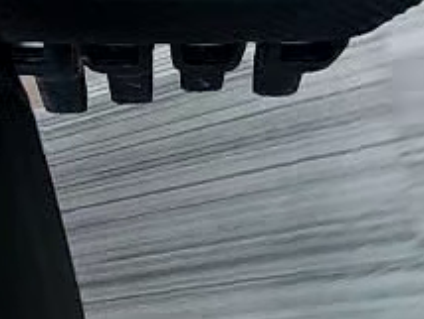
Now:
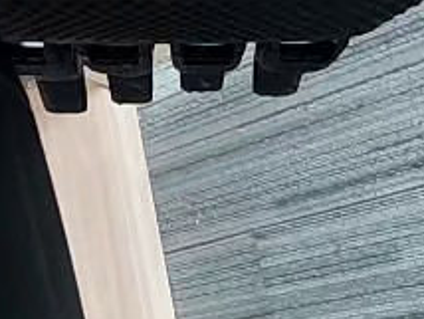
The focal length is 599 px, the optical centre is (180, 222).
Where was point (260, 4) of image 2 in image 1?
on the gripper
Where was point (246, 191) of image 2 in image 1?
hidden
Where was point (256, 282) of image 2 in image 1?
out of view
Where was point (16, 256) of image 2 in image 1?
on the gripper
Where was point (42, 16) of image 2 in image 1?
on the gripper
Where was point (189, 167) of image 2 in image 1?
out of view
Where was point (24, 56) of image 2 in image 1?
on the gripper
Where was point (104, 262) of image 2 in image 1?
out of view
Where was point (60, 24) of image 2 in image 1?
on the gripper
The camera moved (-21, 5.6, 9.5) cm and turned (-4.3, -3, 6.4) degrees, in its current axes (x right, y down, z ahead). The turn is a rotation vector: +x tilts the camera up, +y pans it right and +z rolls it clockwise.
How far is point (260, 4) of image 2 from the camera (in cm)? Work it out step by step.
In image 1: it moves with the camera, so can't triangulate
Depth ~ 6.5 cm
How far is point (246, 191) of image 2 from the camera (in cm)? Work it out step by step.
In image 1: hidden, so can't triangulate
Depth ~ 67.6 cm
